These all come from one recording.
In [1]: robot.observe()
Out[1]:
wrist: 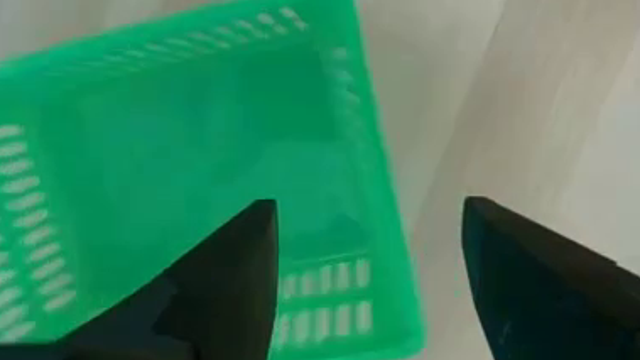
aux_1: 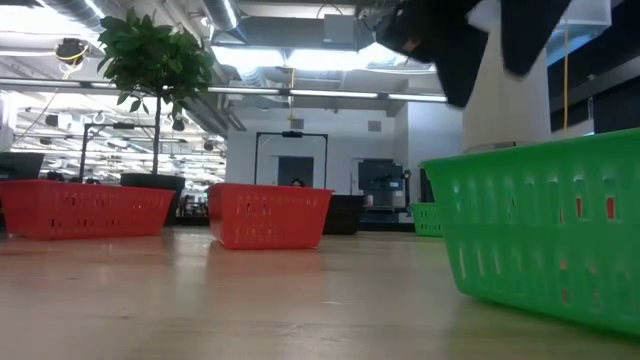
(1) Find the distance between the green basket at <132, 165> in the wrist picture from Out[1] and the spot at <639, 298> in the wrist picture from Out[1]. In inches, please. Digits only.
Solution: 7.4
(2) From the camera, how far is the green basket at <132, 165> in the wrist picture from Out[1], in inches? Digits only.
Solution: 8.6
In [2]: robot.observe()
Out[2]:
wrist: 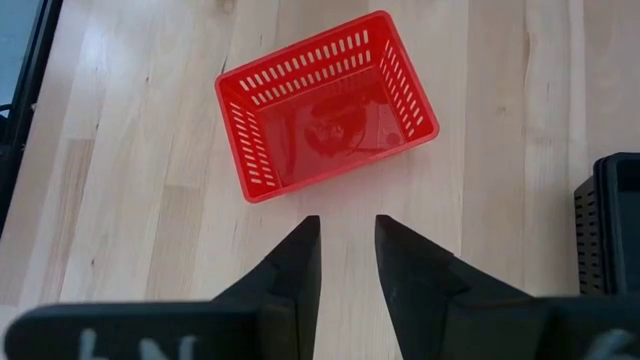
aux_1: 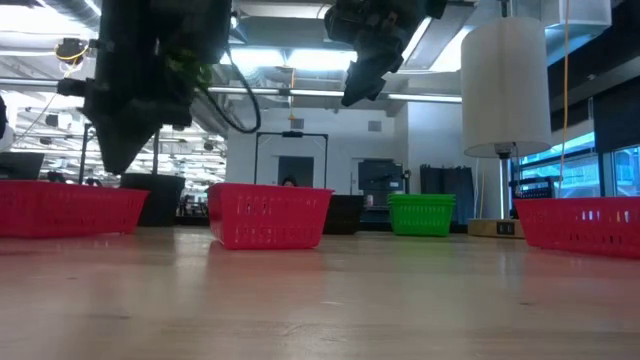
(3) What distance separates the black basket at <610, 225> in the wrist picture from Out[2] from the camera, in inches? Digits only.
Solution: 7.8
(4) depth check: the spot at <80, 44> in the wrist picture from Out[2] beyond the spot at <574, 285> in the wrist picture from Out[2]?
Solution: Yes.
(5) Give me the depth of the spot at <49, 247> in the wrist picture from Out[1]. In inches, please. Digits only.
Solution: 8.6
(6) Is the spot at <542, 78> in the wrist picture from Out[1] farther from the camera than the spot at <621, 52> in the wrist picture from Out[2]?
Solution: No.
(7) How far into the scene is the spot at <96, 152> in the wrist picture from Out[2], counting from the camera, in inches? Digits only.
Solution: 13.8
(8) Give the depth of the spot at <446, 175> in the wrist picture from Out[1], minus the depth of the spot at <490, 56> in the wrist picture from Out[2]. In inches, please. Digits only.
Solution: -3.2
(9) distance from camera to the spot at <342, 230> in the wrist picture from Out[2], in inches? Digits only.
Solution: 11.2
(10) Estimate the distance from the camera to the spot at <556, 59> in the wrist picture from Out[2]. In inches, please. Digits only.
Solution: 10.9
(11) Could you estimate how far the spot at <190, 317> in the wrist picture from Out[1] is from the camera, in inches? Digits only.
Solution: 2.5
